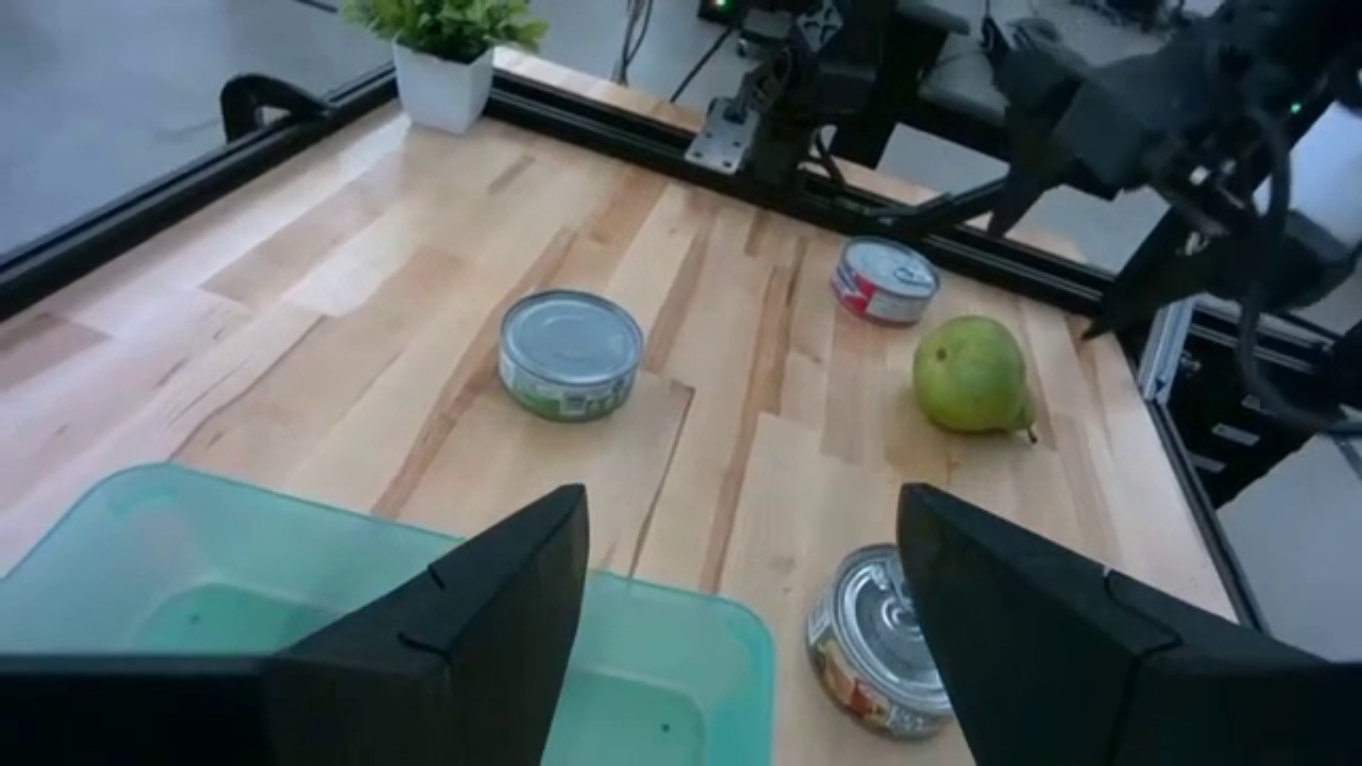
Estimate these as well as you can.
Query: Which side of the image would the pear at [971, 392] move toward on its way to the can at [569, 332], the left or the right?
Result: Left.
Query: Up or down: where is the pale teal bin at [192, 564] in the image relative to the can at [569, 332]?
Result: Down.
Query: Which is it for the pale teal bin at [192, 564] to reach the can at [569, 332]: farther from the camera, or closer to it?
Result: Farther.
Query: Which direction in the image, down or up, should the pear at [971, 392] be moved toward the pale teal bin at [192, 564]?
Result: Down.
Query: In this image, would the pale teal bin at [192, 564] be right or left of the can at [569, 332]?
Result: Left.
